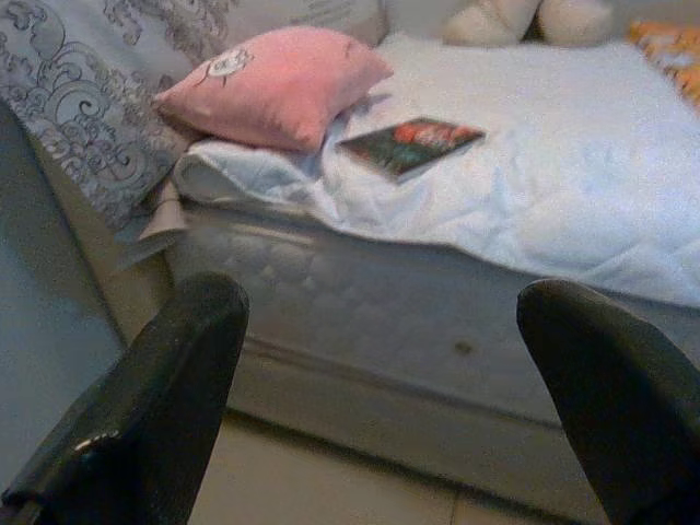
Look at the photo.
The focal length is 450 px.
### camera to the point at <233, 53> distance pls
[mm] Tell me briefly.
The point at <233, 53> appears at a camera distance of 715 millimetres.

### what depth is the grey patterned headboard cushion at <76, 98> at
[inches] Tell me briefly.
The grey patterned headboard cushion at <76, 98> has a depth from the camera of 23.6 inches.

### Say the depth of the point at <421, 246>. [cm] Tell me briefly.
From the viewpoint of this photo, the point at <421, 246> is 60.3 centimetres away.

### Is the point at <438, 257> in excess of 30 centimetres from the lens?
Yes.

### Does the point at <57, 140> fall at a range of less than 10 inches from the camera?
No.

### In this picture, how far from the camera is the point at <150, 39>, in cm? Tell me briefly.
From the lens, the point at <150, 39> is about 71.5 centimetres away.

